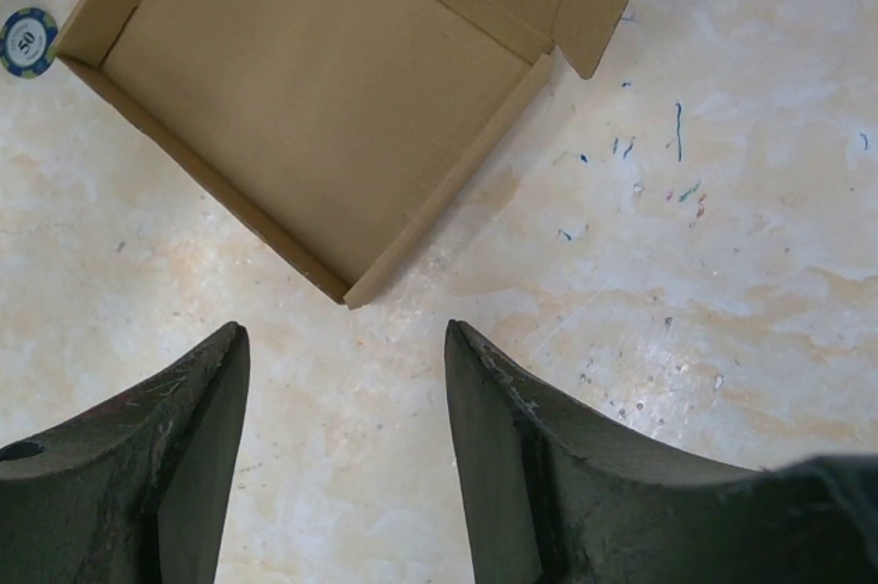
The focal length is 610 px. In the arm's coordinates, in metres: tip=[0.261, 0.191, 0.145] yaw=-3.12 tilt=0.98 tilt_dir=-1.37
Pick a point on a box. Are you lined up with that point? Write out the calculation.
Box: pixel (319, 44)
Spot straight below the gripper: (428, 322)
Gap right in the image ≈ -0.051 m
Gap up in the image ≈ 0.133 m
Image right, in the arm's axes = (cos(yaw), sin(yaw)) = (cos(-3.12), sin(-3.12)) = (-1.000, -0.022)
Image up, in the arm's axes = (-sin(yaw), cos(yaw)) = (0.022, -1.000)
Move = gap right * image right + gap up * image up = -0.051 * (-1.000, -0.022) + 0.133 * (0.022, -1.000) = (0.054, -0.132) m
New position = tip + move = (0.261, 0.191) + (0.054, -0.132) = (0.315, 0.059) m
Distance to move = sqrt(0.054^2 + (-0.132)^2) = 0.143 m
Lined up (within 0.02 m)? 0.143 >= 0.02, so no
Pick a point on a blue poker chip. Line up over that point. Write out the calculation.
Blue poker chip: pixel (28, 28)
Spot straight below the gripper: (428, 322)
Gap right in the image ≈ -0.225 m
Gap up in the image ≈ 0.163 m
Image right, in the arm's axes = (cos(yaw), sin(yaw)) = (cos(-3.12), sin(-3.12)) = (-1.000, -0.022)
Image up, in the arm's axes = (-sin(yaw), cos(yaw)) = (0.022, -1.000)
Move = gap right * image right + gap up * image up = -0.225 * (-1.000, -0.022) + 0.163 * (0.022, -1.000) = (0.229, -0.158) m
New position = tip + move = (0.261, 0.191) + (0.229, -0.158) = (0.490, 0.033) m
Distance to move = sqrt(0.229^2 + (-0.158)^2) = 0.278 m
Already lined up (within 0.02 m)? 0.278 >= 0.02, so no
